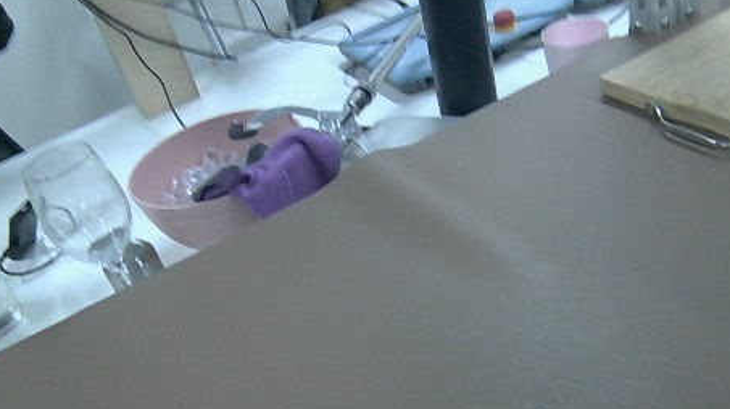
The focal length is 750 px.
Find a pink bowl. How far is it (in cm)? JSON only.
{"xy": [210, 221], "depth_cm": 73.8}
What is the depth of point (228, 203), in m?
0.720
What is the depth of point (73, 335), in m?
0.597
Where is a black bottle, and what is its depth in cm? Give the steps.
Pixel: (453, 21)
Edge pixels: (421, 15), (484, 3)
Apparent span = sqrt((484 - 421)^2 + (15 - 3)^2) = 64 px
Real span ≈ 6.9 cm
Depth = focal length * real span / apparent span = 750 * 6.9 / 64 = 80.9 cm
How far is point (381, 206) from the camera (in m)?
0.633
